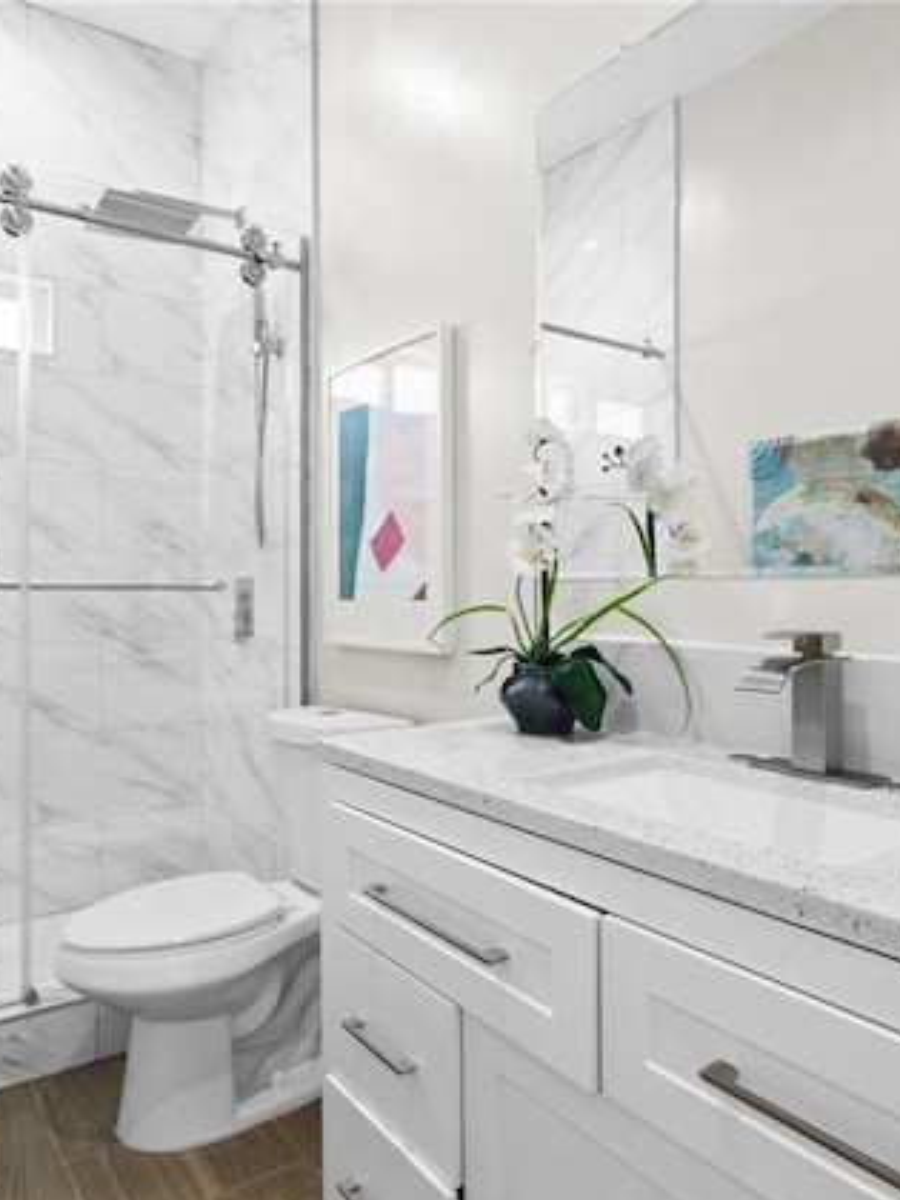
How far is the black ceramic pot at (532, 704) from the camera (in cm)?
142.9
